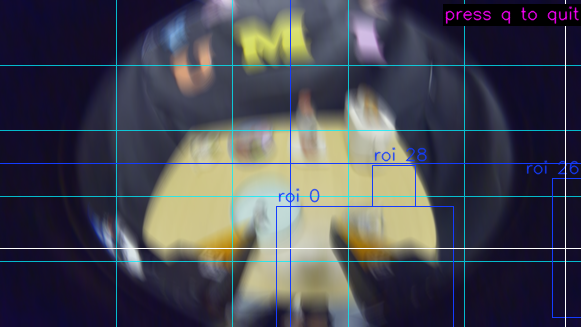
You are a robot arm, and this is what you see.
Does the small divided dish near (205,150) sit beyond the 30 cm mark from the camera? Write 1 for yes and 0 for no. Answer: 1
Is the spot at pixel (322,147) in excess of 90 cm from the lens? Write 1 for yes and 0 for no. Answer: 0
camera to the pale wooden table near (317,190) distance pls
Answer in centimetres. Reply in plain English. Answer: Roughly 41.2 cm.
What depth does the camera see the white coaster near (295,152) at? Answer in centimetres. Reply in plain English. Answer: That's 52.9 cm.
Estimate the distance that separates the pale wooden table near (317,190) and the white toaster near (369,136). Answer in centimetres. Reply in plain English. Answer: Close to 22.7 cm.
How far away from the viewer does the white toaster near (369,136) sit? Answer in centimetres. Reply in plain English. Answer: Roughly 35.2 cm.
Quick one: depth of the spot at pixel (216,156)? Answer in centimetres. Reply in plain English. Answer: It's roughly 58.2 cm from the lens.
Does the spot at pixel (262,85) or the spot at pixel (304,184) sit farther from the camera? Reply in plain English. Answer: The spot at pixel (262,85) is more distant.
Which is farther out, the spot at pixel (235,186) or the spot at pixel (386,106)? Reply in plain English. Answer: The spot at pixel (386,106) is further away.
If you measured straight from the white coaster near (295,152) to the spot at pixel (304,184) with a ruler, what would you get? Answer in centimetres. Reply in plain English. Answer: ~15.4 cm
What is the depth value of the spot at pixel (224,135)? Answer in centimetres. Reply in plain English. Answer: 70.7 cm or so.
